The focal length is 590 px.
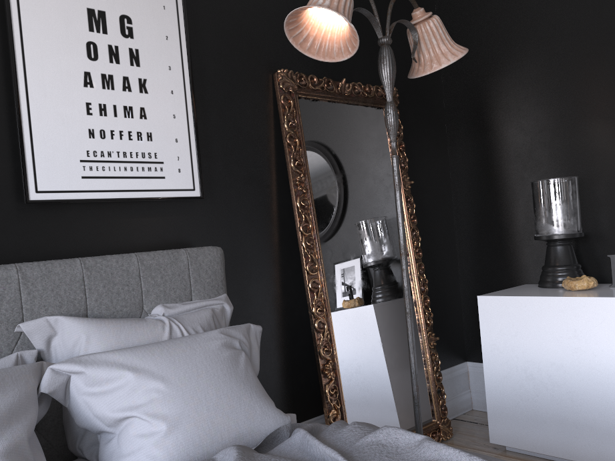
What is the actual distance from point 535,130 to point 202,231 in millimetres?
2233

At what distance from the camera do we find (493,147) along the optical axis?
3955 mm

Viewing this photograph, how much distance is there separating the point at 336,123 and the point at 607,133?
1.55 meters

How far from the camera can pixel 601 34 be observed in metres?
3.44

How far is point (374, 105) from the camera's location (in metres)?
3.61

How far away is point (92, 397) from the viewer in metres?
1.79

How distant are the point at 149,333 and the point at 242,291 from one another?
797mm

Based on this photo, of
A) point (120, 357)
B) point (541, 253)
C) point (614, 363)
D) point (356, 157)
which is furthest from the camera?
point (541, 253)

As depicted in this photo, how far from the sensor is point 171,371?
1.85 metres

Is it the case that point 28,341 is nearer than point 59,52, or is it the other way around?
point 28,341

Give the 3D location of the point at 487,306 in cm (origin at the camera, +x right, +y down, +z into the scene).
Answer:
(100, 43, 331)

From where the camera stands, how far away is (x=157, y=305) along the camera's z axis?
2.39m

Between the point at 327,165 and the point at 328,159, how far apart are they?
0.13 feet

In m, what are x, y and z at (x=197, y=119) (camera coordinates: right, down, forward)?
(-0.52, -0.52, 2.80)

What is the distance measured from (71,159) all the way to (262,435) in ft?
4.27

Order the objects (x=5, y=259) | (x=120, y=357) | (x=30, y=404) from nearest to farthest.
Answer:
(x=30, y=404) < (x=120, y=357) < (x=5, y=259)

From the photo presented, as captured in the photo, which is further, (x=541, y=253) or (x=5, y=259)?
(x=541, y=253)

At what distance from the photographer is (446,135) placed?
13.8 feet

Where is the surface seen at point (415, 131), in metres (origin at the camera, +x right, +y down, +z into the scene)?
(0.71, -0.65, 3.96)

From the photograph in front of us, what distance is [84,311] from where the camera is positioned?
2.20 m

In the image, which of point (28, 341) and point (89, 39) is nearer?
point (28, 341)

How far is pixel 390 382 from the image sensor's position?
132 inches

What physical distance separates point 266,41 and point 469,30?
1.62 metres
